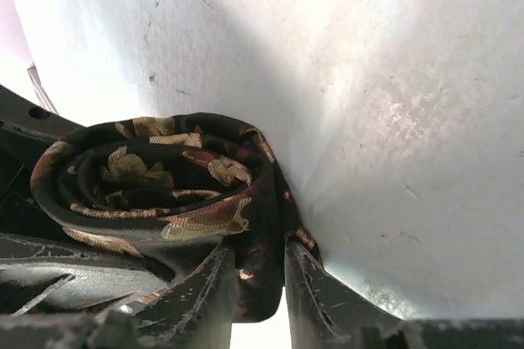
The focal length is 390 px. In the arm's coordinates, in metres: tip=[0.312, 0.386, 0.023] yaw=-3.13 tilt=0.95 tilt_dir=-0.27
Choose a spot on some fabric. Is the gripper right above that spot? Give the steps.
Fabric: pixel (154, 187)
Where the gripper would land: (286, 231)
Offset right in the image ≈ -0.037 m
Offset up in the image ≈ 0.016 m
Image right, in the arm's axes = (cos(yaw), sin(yaw)) = (cos(-3.13), sin(-3.13)) = (-1.000, -0.012)
Image up, in the arm's axes = (-sin(yaw), cos(yaw)) = (0.012, -1.000)
Move = offset right * image right + offset up * image up = -0.037 * (-1.000, -0.012) + 0.016 * (0.012, -1.000) = (0.037, -0.016) m
Goal = tip + move = (0.312, 0.386) + (0.037, -0.016) = (0.349, 0.370) m
Distance to move = sqrt(0.037^2 + (-0.016)^2) = 0.040 m
Lined up (within 0.02 m)? 0.040 >= 0.02, so no
